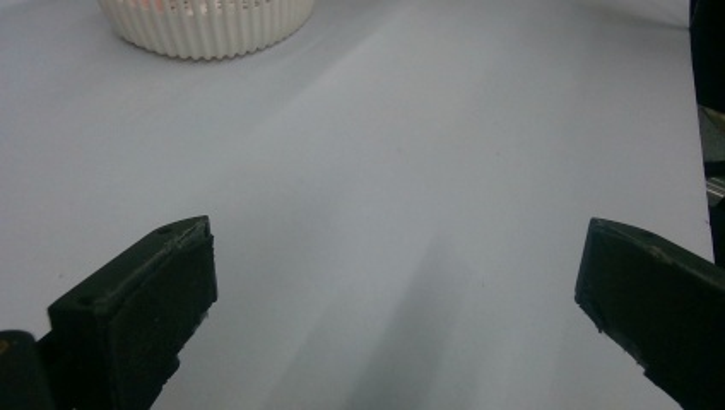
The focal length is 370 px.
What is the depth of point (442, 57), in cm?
28.1
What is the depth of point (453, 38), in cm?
30.0
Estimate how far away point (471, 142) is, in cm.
22.6
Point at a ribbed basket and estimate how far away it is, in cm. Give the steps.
Pixel: (187, 29)
Edge pixels: (115, 29), (294, 29)
Size in the image = 294 - 115 = 179 px
Physical size ~ 11.1 cm
Distance from the camera = focal length * physical size / size in the image = 370 * 11.1 / 179 = 22.9 cm
